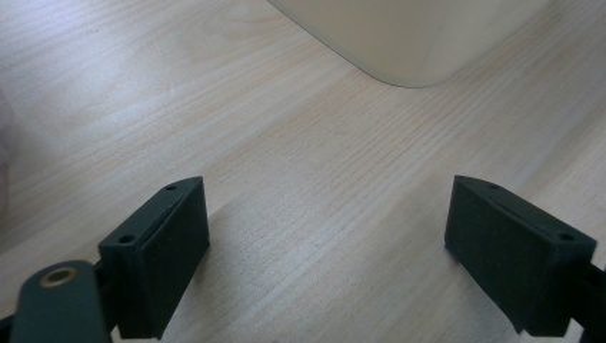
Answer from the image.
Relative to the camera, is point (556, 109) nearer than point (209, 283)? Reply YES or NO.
NO
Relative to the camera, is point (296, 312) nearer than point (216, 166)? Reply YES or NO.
YES
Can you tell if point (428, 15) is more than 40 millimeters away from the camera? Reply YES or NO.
YES
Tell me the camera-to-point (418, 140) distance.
Depth: 122 millimeters.
